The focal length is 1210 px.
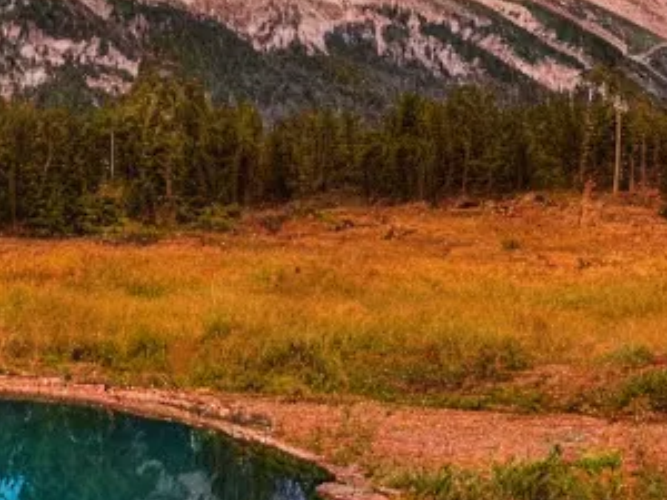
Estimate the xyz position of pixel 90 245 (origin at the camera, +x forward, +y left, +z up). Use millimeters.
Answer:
(72916, 14090, 211)

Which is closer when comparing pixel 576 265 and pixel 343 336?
pixel 343 336

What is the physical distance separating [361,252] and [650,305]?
2691cm

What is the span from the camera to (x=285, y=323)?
32.2m

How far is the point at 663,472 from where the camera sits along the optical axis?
19.2 meters

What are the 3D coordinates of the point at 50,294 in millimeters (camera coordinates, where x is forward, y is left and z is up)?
(38496, 8655, -1402)

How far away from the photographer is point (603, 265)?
171 feet

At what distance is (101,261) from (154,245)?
84.6 ft

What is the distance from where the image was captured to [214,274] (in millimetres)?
44434

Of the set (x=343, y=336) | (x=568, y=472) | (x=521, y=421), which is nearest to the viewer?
(x=568, y=472)

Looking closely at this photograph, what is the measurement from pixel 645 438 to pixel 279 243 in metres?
51.2

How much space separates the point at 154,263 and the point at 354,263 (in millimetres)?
8098

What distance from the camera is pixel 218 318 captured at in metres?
32.5

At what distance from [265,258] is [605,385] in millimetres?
29438

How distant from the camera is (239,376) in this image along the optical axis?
27.9 m

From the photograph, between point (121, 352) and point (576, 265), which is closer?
point (121, 352)

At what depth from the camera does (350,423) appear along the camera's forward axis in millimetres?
23029

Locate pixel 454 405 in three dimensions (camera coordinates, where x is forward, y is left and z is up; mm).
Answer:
(24855, -2534, -3219)

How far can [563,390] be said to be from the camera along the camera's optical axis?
25.5m

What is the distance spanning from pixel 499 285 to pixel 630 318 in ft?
27.2

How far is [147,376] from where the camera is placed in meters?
28.6

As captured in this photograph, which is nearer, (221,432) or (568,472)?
(568,472)

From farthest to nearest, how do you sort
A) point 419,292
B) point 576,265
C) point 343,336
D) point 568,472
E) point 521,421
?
point 576,265
point 419,292
point 343,336
point 521,421
point 568,472
